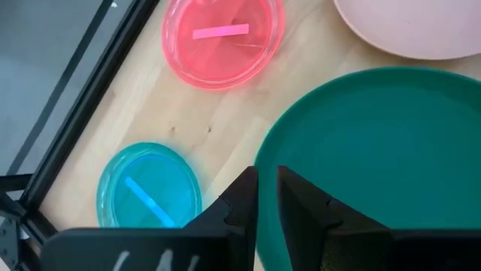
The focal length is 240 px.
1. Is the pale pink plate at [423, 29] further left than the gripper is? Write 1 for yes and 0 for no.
0
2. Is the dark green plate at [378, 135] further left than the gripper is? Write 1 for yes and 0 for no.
0
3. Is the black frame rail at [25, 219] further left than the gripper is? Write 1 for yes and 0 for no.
1
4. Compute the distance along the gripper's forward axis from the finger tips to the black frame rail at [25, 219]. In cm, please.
About 19 cm
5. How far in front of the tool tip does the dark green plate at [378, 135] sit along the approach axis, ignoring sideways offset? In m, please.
About 0.14 m
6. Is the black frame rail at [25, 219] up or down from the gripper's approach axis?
Down
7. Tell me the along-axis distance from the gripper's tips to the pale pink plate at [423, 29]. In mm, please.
About 181 mm
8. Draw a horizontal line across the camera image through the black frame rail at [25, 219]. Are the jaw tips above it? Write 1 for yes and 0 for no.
1
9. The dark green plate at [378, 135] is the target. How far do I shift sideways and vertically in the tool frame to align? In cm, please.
Right by 13 cm, down by 3 cm
